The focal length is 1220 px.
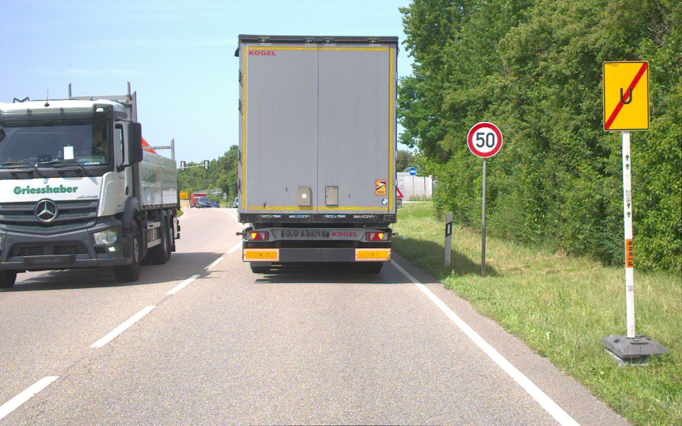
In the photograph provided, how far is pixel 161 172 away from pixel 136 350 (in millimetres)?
11433

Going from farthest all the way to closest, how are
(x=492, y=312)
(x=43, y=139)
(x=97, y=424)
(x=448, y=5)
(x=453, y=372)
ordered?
(x=448, y=5) > (x=43, y=139) > (x=492, y=312) > (x=453, y=372) > (x=97, y=424)

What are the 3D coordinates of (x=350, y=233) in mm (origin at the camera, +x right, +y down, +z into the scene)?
(175, 385, 18952)

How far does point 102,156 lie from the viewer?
2116 centimetres

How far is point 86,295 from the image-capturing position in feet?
59.6

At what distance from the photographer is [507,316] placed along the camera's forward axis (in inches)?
565

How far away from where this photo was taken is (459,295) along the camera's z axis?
57.2ft

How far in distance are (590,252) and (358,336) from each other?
40.1 feet

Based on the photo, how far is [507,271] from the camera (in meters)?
21.8

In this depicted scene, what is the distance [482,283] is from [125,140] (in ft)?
23.8

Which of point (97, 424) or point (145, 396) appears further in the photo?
point (145, 396)

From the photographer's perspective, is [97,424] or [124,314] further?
[124,314]

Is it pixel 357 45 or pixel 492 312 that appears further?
pixel 357 45

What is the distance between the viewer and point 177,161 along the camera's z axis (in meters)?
26.2

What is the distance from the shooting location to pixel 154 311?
15.2m

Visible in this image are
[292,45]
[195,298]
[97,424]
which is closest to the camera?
[97,424]

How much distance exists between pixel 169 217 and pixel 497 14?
18320mm

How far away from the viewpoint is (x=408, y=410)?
8.48 metres

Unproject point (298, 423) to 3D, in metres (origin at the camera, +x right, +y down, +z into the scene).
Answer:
(-0.26, 1.41, 8.04)

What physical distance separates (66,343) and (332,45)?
26.5ft

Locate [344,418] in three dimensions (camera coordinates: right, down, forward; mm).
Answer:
(40, 1409, 8214)

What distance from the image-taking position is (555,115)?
26195 mm

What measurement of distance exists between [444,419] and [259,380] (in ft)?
6.99
